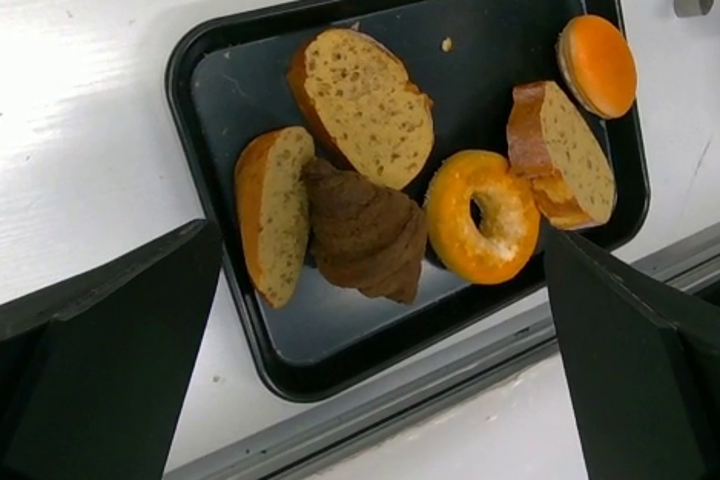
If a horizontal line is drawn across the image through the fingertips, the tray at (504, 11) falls above it.
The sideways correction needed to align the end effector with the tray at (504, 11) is 3.1 inches to the right.
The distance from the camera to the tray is 17.5 inches.
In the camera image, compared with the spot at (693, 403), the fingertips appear higher.
